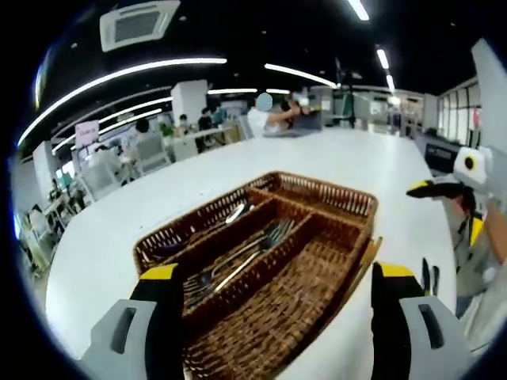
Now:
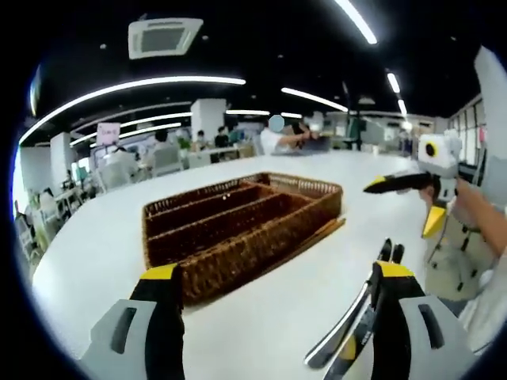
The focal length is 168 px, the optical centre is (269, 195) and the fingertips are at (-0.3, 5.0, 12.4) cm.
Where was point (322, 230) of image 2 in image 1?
[364, 259]
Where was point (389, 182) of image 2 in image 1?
[428, 187]
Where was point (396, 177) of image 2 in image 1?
[435, 184]
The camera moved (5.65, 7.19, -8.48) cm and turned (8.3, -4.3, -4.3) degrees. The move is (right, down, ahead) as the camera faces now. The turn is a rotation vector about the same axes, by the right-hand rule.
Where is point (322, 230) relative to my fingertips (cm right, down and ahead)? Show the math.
Same point in image 1: (364, 259)
Lens distortion: too large to triangulate
Depth ≈ 25.6 cm
Right of the camera ≈ 8.4 cm
Down from the camera ≈ 5.7 cm
Offset = (right, down, depth) - fingertips = (8.4, 5.7, 25.6) - (-0.3, 5.0, 12.4) = (8.7, 0.7, 13.2) cm
If I closed now, would that point be between the fingertips? no
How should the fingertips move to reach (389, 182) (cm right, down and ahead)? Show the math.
Same point in image 1: (428, 187)
Lens distortion: too large to triangulate
Depth ≈ 24.0 cm
Right of the camera ≈ 21.0 cm
Down from the camera ≈ -2.2 cm
Offset = (right, down, depth) - fingertips = (21.0, -2.2, 24.0) - (-0.3, 5.0, 12.4) = (21.3, -7.2, 11.6) cm
If I closed now, would that point be between the fingertips? no
